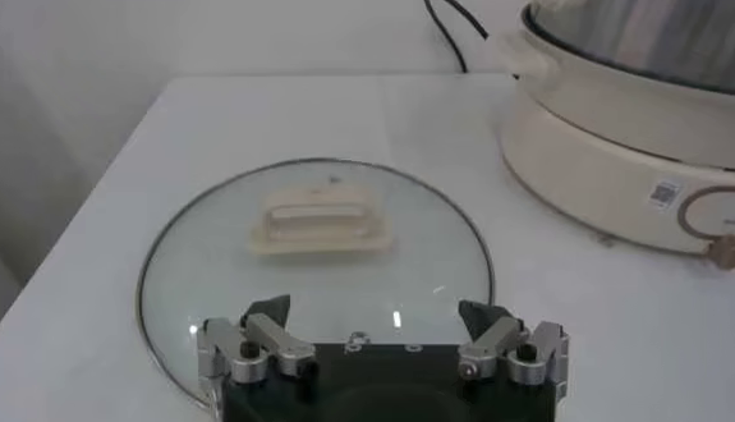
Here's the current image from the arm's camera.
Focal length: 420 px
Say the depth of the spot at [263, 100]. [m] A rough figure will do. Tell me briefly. It's 0.57 metres away.
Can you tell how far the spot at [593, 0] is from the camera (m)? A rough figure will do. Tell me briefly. Looks like 0.31 metres.
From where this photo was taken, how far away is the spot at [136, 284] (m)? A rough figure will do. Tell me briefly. That's 0.32 metres.
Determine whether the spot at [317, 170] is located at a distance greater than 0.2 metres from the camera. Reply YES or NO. YES
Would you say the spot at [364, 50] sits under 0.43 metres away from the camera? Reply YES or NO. NO
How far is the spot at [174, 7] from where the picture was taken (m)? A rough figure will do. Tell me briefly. Maybe 0.56 metres.
